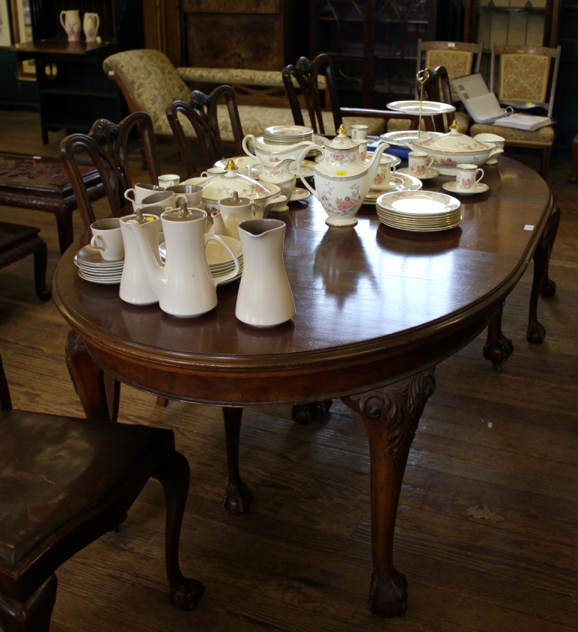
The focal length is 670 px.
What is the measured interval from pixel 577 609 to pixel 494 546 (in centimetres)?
22

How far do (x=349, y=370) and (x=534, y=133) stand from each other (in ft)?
11.9

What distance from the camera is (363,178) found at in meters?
1.58

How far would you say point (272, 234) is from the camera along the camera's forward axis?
1.09m

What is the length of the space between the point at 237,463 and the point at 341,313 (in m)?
0.66

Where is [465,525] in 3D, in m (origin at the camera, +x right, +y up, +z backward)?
(0.44, -0.53, -1.67)

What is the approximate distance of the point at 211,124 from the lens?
7.67 ft

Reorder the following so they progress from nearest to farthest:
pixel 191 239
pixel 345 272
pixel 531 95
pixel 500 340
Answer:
pixel 191 239
pixel 345 272
pixel 500 340
pixel 531 95

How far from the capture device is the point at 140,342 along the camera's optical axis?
1.11 m

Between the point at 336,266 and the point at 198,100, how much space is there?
1169mm

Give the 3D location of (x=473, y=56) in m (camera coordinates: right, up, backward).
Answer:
(1.37, 1.92, -4.93)

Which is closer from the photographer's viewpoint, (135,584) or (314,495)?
(135,584)

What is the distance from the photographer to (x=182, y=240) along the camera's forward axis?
110cm

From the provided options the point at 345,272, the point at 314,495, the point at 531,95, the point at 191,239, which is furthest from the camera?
the point at 531,95

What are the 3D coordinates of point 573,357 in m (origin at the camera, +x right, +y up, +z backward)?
(1.04, -0.15, -2.44)

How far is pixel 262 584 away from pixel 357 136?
1352mm

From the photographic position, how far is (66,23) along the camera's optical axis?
17.9 feet

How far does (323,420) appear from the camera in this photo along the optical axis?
2113mm

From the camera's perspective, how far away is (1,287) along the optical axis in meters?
3.07

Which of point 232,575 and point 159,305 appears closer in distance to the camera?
point 159,305

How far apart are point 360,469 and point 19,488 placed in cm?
100

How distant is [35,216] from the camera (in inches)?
158

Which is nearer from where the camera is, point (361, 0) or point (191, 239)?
point (191, 239)
